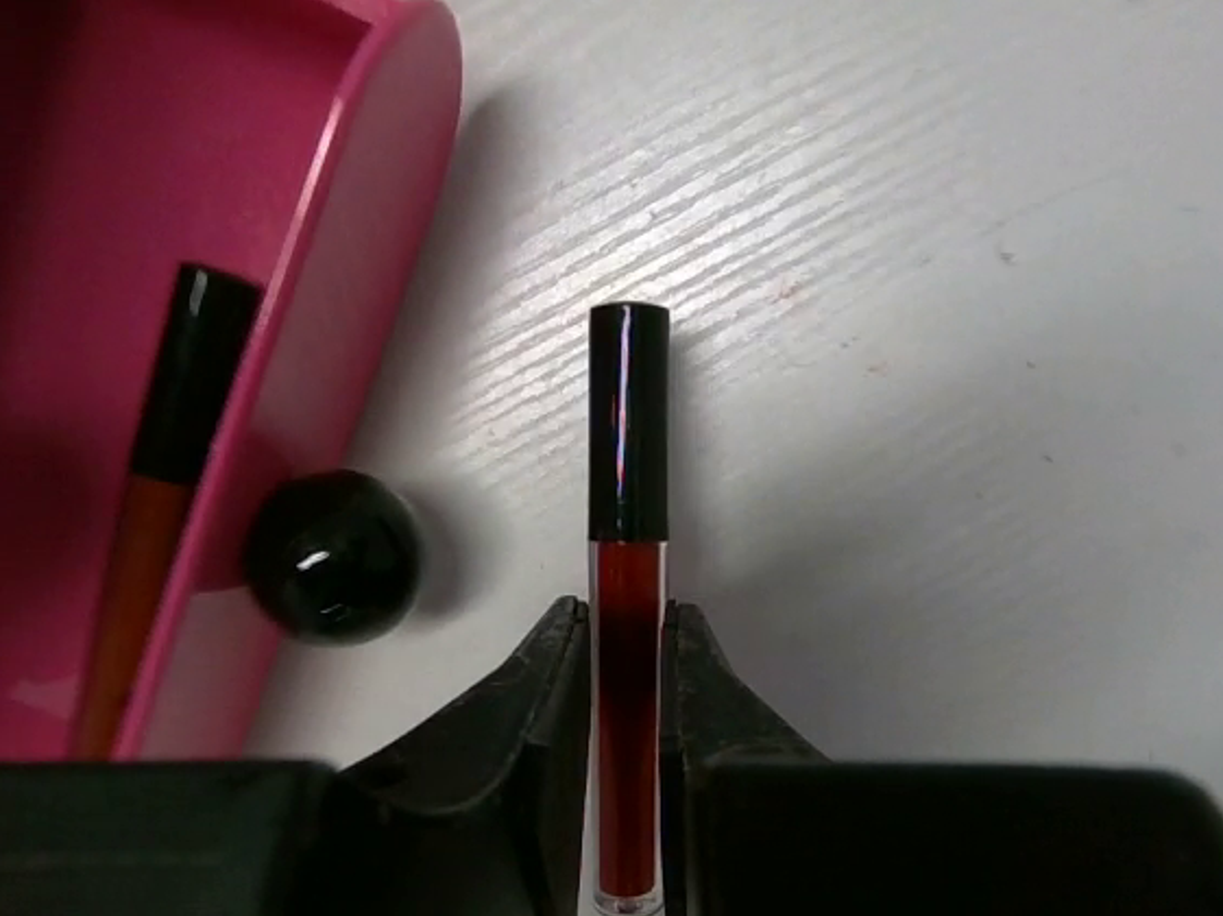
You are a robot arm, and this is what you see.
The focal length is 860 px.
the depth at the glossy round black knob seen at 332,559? 13.2 cm
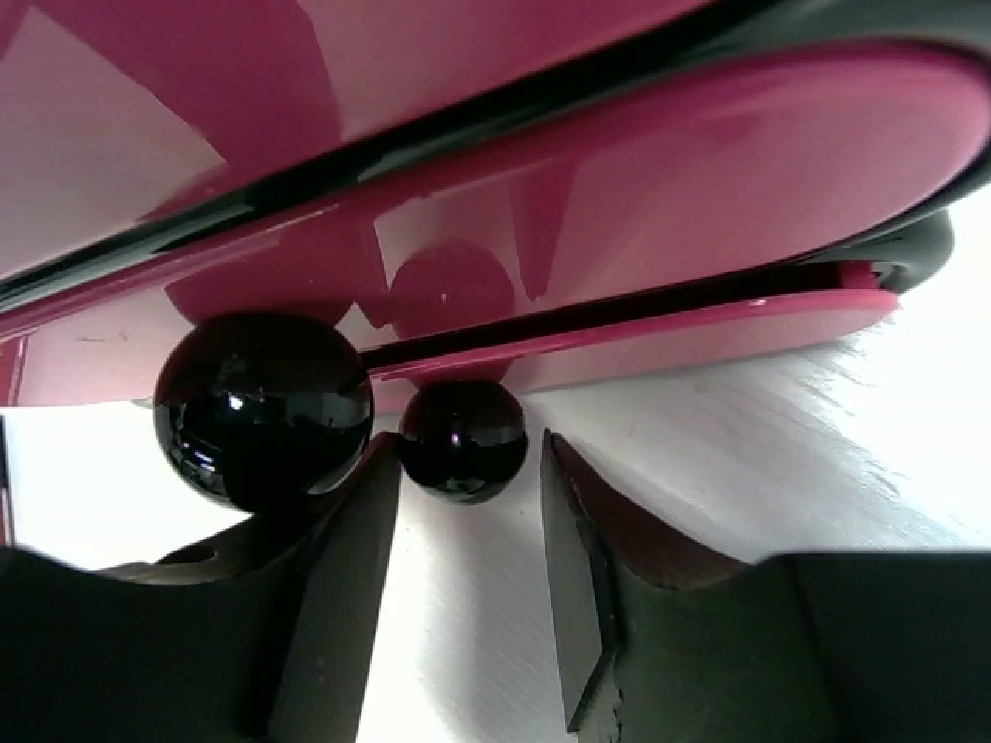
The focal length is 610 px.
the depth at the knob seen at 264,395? 7.8 cm
